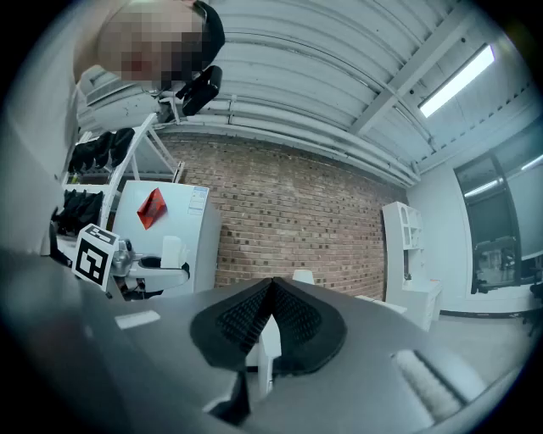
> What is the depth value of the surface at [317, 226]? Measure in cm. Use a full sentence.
From the viewpoint of this photo, the surface at [317, 226] is 130.5 centimetres away.
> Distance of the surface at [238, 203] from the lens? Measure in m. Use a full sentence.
The distance from the camera to the surface at [238, 203] is 1.195 metres.
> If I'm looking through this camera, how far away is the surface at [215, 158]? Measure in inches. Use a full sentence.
The surface at [215, 158] is at a depth of 49.7 inches.
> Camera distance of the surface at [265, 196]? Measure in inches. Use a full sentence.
In camera coordinates, the surface at [265, 196] has a depth of 49.9 inches.
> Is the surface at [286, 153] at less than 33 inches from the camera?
no
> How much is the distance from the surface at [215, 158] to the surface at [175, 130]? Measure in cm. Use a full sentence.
distance from the surface at [215, 158] to the surface at [175, 130] is roughly 79.7 centimetres
